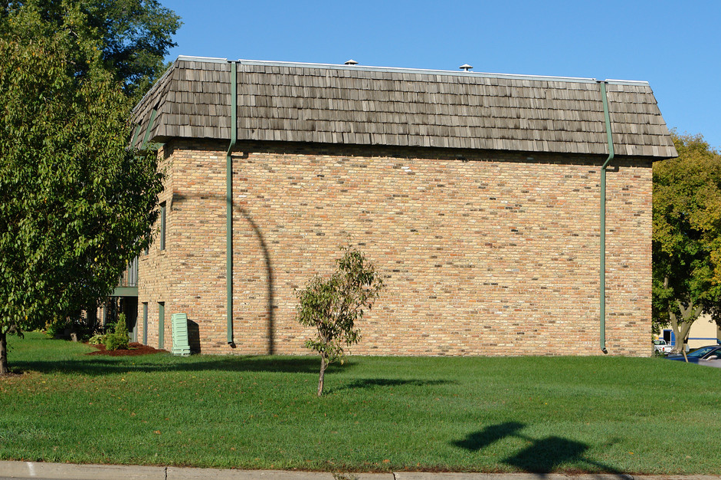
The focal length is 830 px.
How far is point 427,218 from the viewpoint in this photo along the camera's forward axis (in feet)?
81.7

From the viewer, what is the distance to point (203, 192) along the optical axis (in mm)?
23685

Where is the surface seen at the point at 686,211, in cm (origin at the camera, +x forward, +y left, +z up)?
(4671, -1842, 163)

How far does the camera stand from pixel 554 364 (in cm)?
2245

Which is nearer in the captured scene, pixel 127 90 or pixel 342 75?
pixel 342 75

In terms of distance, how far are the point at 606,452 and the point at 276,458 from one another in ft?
13.8

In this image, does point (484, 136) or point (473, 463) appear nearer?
point (473, 463)

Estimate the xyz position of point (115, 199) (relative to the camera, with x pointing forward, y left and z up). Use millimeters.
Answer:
(16900, 4964, 815)

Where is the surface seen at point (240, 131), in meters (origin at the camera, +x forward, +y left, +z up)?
(23.64, 3.42, 3.08)

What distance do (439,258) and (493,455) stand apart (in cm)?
1504

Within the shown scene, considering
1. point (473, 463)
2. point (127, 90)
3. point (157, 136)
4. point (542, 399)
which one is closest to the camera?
point (473, 463)

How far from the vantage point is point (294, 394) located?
14119 millimetres

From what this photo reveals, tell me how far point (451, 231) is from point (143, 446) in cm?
1632

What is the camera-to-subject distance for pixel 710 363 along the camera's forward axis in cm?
3157

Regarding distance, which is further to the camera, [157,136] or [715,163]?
[715,163]

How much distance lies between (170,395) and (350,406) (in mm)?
2995

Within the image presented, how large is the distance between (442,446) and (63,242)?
28.4ft

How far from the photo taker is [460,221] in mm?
25078

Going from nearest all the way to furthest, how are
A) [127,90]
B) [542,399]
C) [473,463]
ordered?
[473,463], [542,399], [127,90]

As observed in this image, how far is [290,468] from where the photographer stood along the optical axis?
925 centimetres

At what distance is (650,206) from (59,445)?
2127 cm

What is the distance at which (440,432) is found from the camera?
36.8 feet

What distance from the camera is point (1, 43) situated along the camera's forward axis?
16641mm
